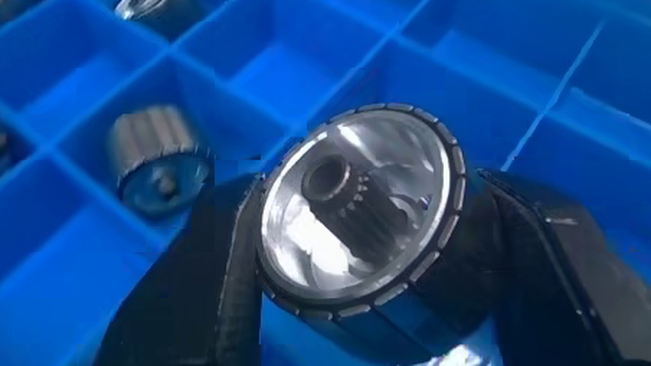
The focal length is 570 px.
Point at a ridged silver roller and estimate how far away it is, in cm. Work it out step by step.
Position in the image: (160, 159)
Endpoints: (144, 110), (175, 209)
Size in pixels = sqrt((175 - 144)^2 + (209 - 110)^2) = 104 px
True size ≈ 3.3 cm
Depth = focal length * true size / size in pixels = 570 * 3.3 / 104 = 18.1 cm
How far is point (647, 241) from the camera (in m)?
0.173
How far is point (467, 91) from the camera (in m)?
0.186
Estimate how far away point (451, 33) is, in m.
0.234
